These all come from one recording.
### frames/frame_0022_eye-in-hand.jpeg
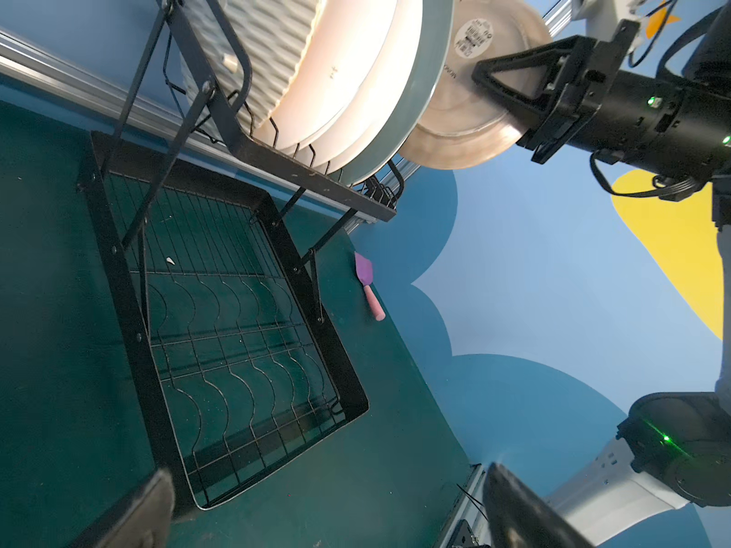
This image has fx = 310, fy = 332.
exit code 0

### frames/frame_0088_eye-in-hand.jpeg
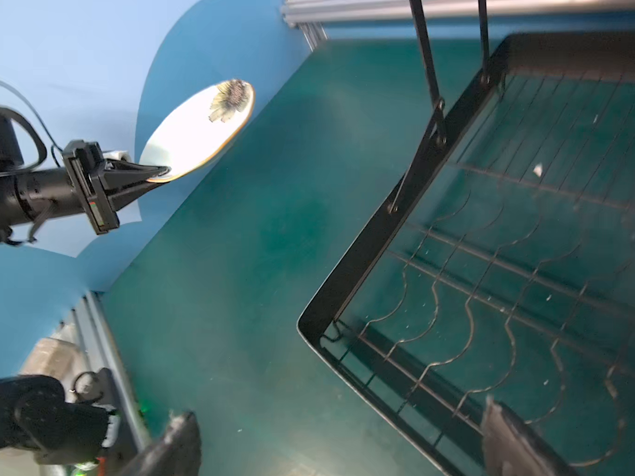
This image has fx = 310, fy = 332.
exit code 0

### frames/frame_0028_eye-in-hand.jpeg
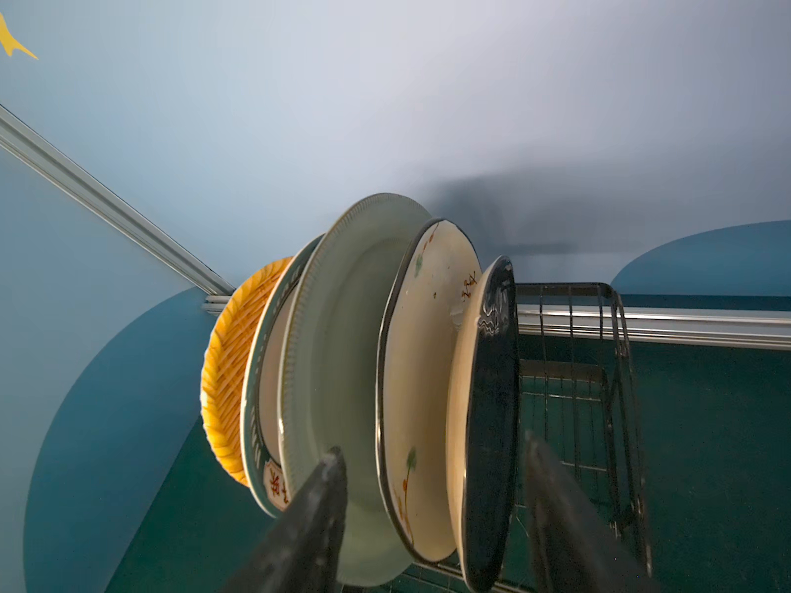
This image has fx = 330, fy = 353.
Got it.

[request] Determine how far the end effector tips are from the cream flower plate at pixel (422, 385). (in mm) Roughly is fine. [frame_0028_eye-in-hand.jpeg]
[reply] 110mm.
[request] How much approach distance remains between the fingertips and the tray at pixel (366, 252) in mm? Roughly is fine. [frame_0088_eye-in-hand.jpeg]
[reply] 228mm.
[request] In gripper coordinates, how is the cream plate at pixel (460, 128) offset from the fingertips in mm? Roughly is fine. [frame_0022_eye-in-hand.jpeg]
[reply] Right: 130mm; up: 95mm; forward: 266mm.
